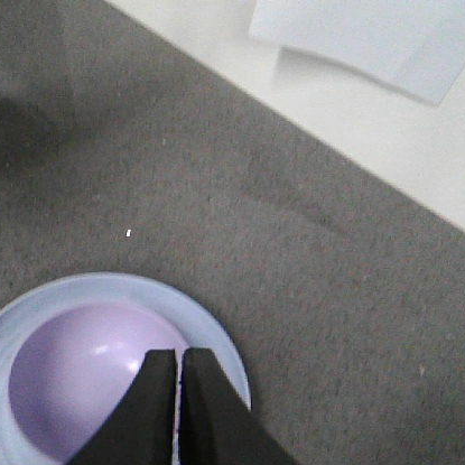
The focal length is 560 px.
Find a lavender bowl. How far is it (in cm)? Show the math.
Pixel: (75, 366)
Edge pixels: (19, 426), (144, 308)
Span in pixels = sqrt((144 - 19)^2 + (426 - 308)^2) = 172 px
Physical span ≈ 12.5 cm
Distance from the camera = focal length * physical span / span in pixels = 560 * 12.5 / 172 = 40.7 cm
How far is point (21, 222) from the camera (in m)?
0.56
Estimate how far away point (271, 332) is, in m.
0.51
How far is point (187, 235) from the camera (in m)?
0.57
